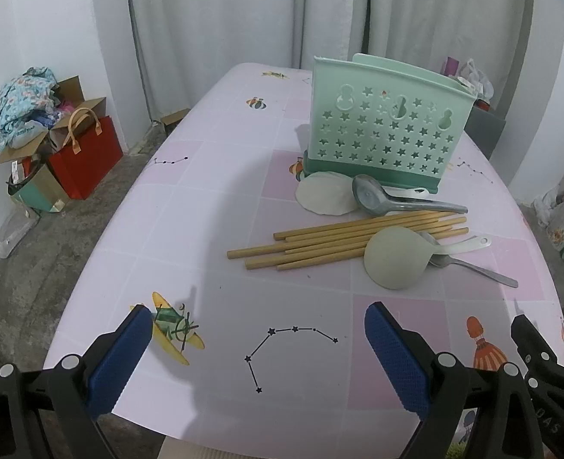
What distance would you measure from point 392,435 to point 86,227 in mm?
1090

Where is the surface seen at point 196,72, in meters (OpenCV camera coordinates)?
(-0.382, -0.733, 1.021)

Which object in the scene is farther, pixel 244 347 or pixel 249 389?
pixel 244 347

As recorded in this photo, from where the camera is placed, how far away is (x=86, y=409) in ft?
0.133

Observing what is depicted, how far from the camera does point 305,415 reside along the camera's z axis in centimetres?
14.5

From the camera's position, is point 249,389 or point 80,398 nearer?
point 80,398

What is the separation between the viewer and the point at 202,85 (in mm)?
1070

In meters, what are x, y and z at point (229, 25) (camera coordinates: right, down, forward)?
(-0.200, -0.856, 0.844)

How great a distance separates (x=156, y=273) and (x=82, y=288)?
0.080m

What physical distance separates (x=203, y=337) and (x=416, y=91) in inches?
11.45

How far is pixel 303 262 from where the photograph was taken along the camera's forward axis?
223 millimetres

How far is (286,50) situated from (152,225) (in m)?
1.031

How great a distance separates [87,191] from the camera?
92.6 cm

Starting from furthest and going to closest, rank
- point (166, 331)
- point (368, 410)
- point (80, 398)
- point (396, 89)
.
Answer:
point (396, 89) > point (166, 331) > point (368, 410) > point (80, 398)

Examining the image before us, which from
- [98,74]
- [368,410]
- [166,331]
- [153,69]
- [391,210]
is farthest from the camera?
[153,69]

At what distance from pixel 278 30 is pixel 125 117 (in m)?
0.822

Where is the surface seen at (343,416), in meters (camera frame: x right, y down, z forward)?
(0.045, 0.128, 0.145)

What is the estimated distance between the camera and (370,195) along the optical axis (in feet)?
0.853

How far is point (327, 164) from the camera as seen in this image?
0.296 m

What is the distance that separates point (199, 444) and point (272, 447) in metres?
0.049

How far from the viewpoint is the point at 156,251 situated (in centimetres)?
22.5

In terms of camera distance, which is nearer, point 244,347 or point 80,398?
point 80,398

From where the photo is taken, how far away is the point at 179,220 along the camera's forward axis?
0.825 feet
